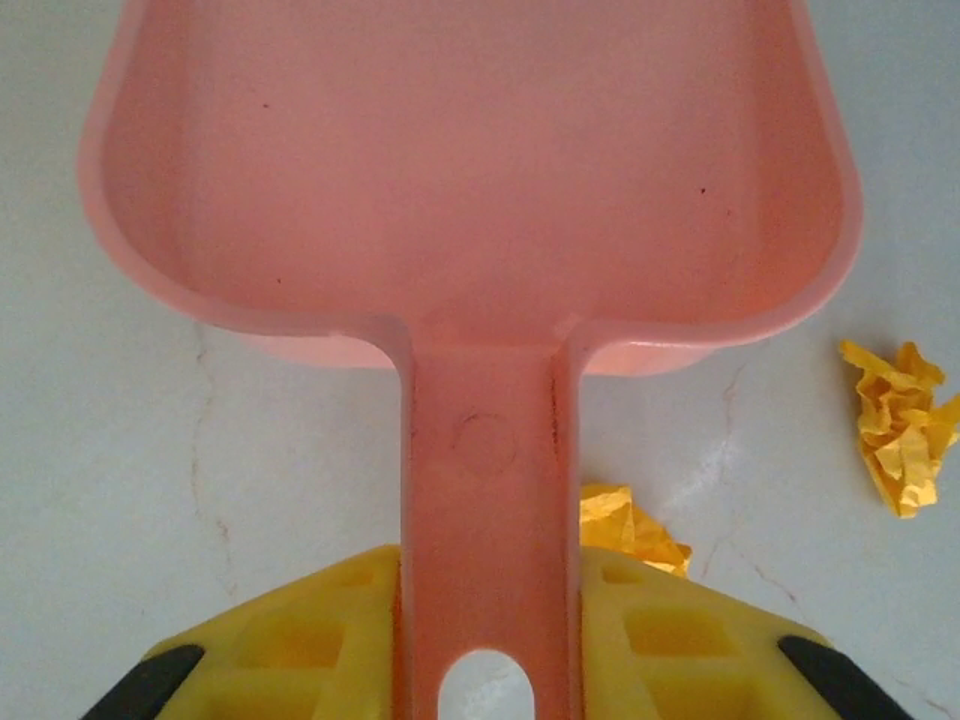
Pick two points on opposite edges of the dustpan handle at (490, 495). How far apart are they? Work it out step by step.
True size ≈ 4.1 cm
Opposite edges: (490, 350), (490, 648)
Size in pixels = 648 - 350 = 298 px
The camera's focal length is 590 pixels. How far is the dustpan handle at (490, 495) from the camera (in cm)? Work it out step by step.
Distance from the camera = focal length * true size / size in pixels = 590 * 4.1 / 298 = 8.1 cm
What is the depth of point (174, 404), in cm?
17.1
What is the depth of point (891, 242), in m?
0.195
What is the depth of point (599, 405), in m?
0.187
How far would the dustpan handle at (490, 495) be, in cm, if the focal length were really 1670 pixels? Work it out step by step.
Distance from the camera = focal length * true size / size in pixels = 1670 * 4.1 / 298 = 23.0 cm
